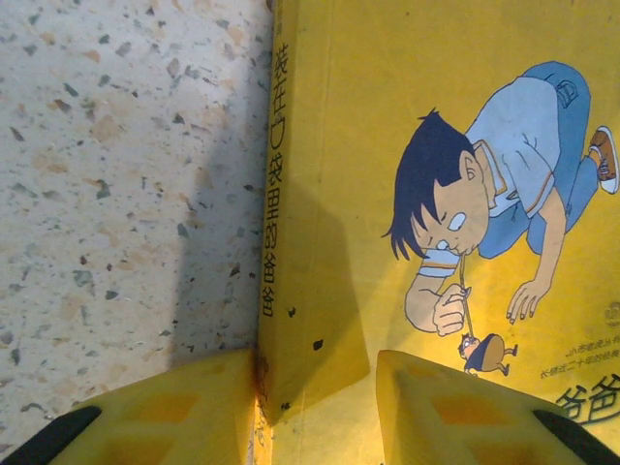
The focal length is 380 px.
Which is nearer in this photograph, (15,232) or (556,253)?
(15,232)

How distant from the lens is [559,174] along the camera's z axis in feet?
0.380

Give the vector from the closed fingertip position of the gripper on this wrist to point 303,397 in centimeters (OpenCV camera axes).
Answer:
(-0.3, 0.5, -0.4)

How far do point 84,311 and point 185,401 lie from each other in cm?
2.8

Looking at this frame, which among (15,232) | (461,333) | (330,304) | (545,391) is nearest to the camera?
(15,232)

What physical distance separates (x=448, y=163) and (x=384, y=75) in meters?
0.028

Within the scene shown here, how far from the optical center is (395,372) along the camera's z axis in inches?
3.00

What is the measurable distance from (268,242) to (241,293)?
0.015m

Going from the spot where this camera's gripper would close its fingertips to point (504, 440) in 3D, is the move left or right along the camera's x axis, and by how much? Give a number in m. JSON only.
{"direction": "right", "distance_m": 0.028}

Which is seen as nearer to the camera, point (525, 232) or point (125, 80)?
point (125, 80)

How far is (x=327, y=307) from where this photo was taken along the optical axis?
87mm

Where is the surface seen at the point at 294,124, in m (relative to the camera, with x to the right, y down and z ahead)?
(-0.003, -0.022, 0.077)

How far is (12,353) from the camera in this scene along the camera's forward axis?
0.229 ft

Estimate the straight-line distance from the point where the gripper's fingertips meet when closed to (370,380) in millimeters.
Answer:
15

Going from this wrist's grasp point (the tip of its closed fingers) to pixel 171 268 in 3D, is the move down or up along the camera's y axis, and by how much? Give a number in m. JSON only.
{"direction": "up", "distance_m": 0.026}

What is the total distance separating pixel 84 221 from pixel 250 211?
0.033 m

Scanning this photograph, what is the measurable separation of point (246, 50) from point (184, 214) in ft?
0.123

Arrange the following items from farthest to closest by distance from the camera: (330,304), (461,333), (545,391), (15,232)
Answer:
1. (545,391)
2. (461,333)
3. (330,304)
4. (15,232)

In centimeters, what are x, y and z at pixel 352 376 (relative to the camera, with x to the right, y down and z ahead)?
(1.0, 3.6, 9.3)

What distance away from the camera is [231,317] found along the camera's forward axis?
89mm

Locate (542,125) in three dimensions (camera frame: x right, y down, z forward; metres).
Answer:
(0.067, -0.031, 0.108)

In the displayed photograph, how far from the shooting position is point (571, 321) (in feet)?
0.430

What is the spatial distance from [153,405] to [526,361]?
0.379ft

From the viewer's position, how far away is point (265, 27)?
8.1 cm

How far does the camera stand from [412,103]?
0.088 meters

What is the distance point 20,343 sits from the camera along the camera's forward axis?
7.0cm

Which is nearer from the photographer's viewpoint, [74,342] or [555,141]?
[74,342]
